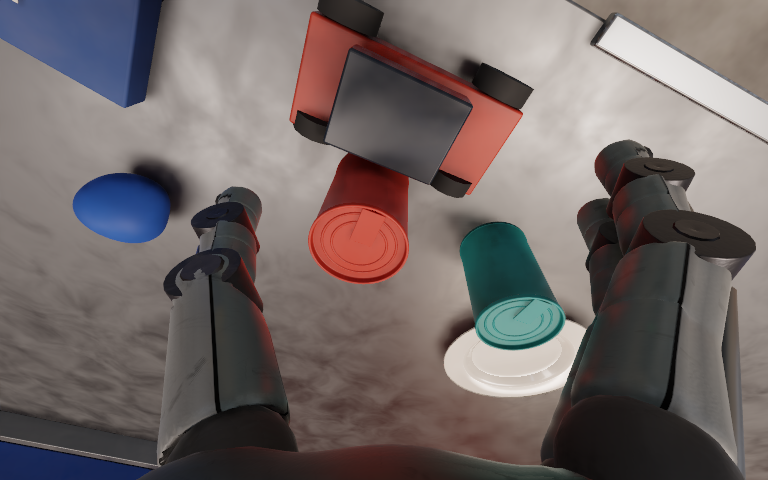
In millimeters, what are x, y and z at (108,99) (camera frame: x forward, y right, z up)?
(209, -188, 96)

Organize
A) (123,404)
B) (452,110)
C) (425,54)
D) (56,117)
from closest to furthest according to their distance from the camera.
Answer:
(452,110) → (425,54) → (56,117) → (123,404)

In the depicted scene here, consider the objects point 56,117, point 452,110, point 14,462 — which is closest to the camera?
point 452,110

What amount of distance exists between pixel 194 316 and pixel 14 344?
0.66 meters

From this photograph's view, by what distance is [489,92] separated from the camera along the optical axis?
7.11 inches

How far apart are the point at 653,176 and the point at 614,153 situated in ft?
0.08

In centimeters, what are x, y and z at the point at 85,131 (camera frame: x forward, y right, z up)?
(24.6, -24.1, 8.7)

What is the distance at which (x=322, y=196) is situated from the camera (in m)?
0.27

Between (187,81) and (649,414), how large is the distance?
284mm

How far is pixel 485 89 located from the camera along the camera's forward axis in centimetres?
18.2

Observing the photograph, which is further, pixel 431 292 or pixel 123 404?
pixel 123 404

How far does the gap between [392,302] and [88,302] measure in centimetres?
38.3

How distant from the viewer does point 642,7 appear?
0.82m

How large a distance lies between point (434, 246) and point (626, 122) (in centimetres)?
17.1

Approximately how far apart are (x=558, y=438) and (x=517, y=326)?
0.20m

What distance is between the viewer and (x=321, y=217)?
173 millimetres

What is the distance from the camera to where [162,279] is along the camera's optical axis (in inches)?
13.75

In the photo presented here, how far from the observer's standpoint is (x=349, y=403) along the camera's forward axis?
19.95 inches

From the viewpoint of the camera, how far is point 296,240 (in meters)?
0.30

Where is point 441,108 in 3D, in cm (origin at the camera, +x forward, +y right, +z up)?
(17.3, 3.3, 7.5)

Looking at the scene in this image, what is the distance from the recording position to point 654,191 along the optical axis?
0.08 m

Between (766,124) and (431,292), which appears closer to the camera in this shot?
(766,124)

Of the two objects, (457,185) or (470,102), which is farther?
(457,185)
